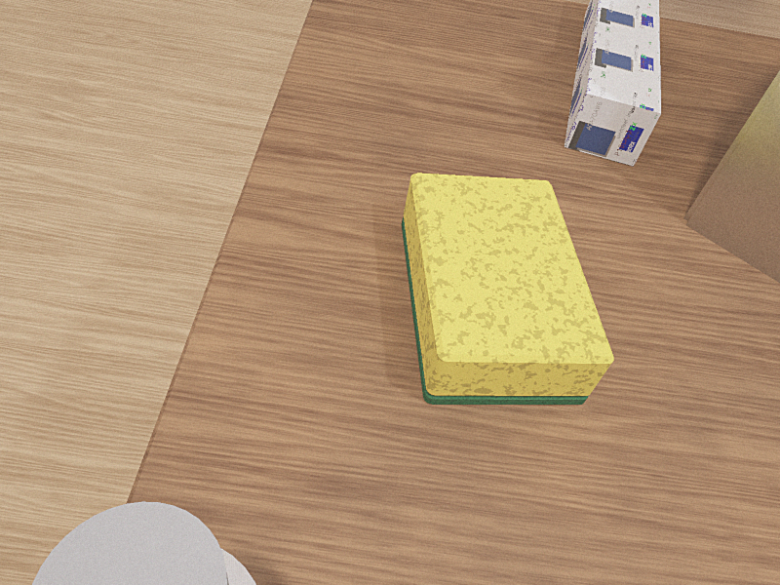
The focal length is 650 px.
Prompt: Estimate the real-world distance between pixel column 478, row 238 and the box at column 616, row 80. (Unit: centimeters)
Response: roughly 16.8 cm

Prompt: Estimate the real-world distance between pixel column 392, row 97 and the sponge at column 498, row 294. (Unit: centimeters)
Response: roughly 19.4 cm

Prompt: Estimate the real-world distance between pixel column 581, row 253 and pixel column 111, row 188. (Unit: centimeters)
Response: roughly 115.5 cm

